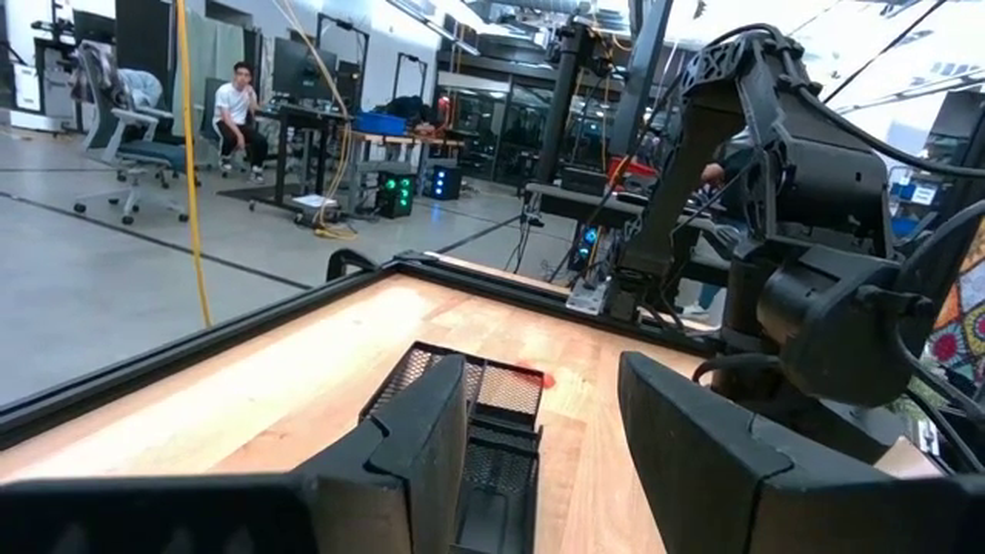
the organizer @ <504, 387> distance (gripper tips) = 359 millimetres
